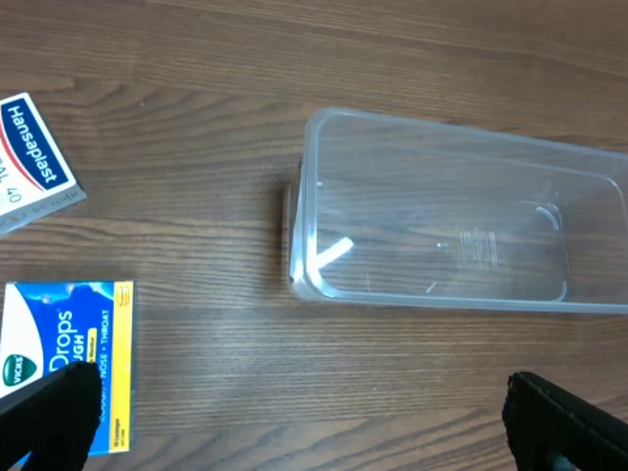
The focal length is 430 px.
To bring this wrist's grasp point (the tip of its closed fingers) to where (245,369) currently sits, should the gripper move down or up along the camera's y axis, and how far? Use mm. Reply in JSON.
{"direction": "down", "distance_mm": 70}

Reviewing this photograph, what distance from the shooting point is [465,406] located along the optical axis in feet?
1.22

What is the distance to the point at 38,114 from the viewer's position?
29.9 cm

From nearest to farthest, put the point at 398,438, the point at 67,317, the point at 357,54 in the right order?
the point at 67,317
the point at 398,438
the point at 357,54

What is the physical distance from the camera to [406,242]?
1.299ft

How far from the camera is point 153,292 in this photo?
0.32 m

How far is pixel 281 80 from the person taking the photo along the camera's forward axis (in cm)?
40.3

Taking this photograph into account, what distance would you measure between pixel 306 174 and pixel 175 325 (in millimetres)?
155

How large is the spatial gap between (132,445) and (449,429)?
0.829 feet

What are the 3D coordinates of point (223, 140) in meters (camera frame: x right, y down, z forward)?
(-0.080, -0.083, 0.371)

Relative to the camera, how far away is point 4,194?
279mm

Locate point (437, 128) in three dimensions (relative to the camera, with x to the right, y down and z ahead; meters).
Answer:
(0.090, -0.078, 0.312)

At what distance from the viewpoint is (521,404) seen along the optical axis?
0.297 feet

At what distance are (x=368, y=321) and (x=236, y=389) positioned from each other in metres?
0.12

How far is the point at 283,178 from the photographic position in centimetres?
37.8

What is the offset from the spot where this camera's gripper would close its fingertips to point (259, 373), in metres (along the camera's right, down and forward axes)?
(-0.039, 0.074, 0.235)

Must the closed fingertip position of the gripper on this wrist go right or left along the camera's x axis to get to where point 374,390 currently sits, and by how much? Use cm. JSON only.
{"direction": "right", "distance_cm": 5.4}

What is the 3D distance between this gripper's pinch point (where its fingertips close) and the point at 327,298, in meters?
0.18

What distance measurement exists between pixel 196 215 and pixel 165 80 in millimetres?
127

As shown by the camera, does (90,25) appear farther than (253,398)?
Yes

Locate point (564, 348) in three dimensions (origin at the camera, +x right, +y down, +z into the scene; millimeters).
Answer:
(242, 110, 416)

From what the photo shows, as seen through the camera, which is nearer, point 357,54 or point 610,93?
point 357,54

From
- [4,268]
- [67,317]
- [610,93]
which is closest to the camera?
[67,317]

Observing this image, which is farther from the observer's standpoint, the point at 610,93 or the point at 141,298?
the point at 610,93

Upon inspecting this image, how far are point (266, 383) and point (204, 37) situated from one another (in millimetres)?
314

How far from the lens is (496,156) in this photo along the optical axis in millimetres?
351

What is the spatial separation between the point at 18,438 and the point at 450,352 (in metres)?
0.36
